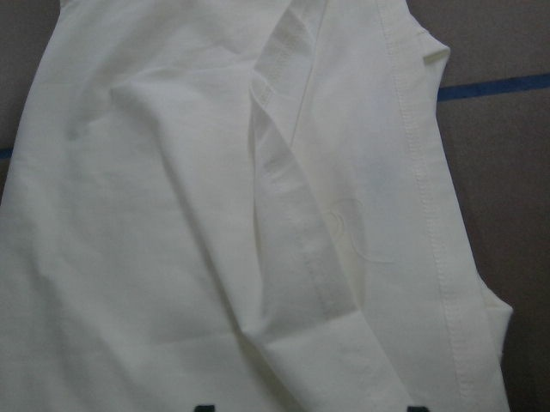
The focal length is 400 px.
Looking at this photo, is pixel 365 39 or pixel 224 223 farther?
pixel 365 39

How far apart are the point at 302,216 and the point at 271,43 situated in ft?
0.461

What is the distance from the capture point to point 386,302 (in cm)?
21.5

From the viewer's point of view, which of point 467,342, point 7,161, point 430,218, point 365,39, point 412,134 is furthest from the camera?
point 7,161

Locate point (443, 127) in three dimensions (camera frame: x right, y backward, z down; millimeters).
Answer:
(104, -247, -48)

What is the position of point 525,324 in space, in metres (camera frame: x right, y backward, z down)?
(0.124, -0.196, 0.059)

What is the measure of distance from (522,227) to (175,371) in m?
0.205

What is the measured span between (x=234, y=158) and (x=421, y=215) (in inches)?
4.88

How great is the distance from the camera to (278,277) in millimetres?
223

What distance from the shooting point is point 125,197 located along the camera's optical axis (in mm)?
283

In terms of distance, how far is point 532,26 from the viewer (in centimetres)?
25.8

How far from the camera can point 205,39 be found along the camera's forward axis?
1.065 feet

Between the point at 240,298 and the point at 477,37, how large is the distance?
0.756 ft

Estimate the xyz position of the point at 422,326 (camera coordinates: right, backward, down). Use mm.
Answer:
(75, -204, 63)

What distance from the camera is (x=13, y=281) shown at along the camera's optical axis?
0.907ft

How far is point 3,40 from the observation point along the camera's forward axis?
1.356 ft

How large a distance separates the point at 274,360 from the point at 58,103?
28.6 centimetres

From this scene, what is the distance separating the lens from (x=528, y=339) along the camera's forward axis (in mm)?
193

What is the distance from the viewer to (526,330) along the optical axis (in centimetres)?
19.5

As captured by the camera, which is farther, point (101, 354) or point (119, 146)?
point (119, 146)

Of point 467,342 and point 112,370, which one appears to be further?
point 112,370

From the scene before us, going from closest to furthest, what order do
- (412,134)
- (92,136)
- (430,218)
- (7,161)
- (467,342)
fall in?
(467,342) < (430,218) < (412,134) < (92,136) < (7,161)

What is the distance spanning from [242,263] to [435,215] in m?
0.114
